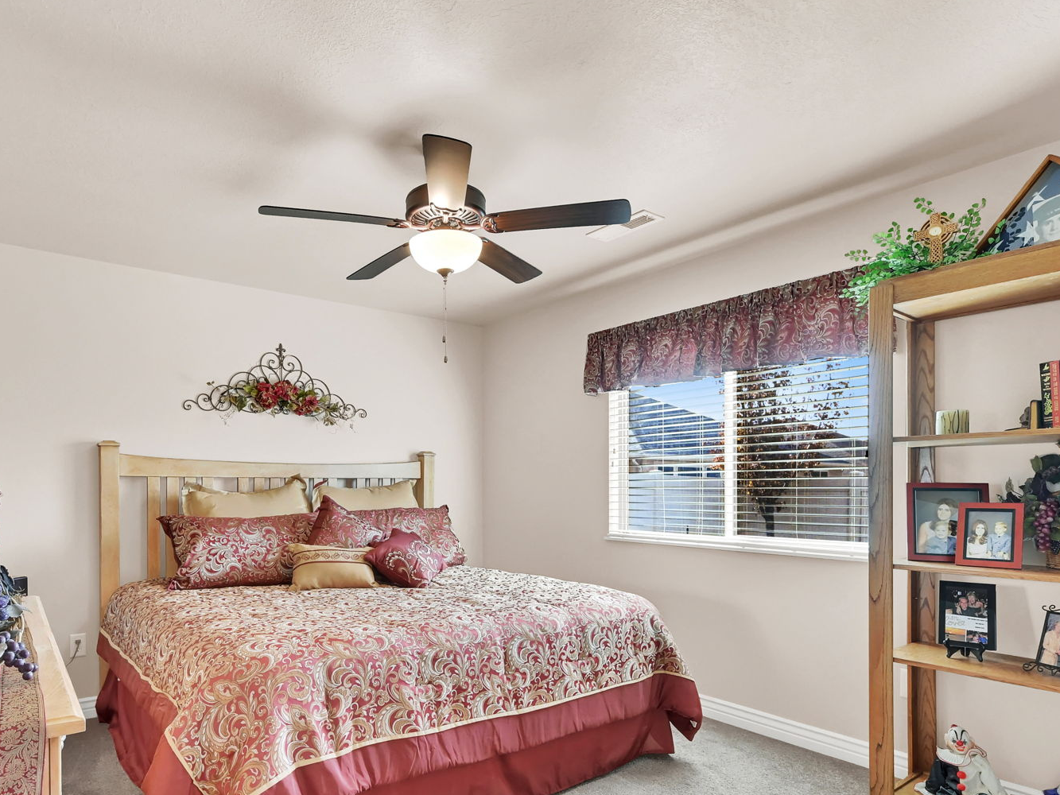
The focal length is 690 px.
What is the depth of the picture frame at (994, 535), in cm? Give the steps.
Edge pixels: (957, 535), (1024, 535)
Real size ~ 23.1 cm
Size in the image = 1024 - 957 = 67 px
Distance = focal length * real size / size in the image = 690 * 23.1 / 67 = 237.9 cm
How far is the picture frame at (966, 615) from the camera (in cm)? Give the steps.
Edge pixels: (978, 583), (978, 661)
Real size ~ 28.9 cm
Size in the image = 661 - 583 = 78 px
Distance = focal length * real size / size in the image = 690 * 28.9 / 78 = 255.7 cm
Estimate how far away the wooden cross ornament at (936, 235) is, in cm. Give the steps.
Edge pixels: (953, 220), (929, 262)
Real size ~ 17.2 cm
Size in the image = sqrt((953 - 929)**2 + (262 - 220)**2) = 48 px
Distance = focal length * real size / size in the image = 690 * 17.2 / 48 = 247.2 cm
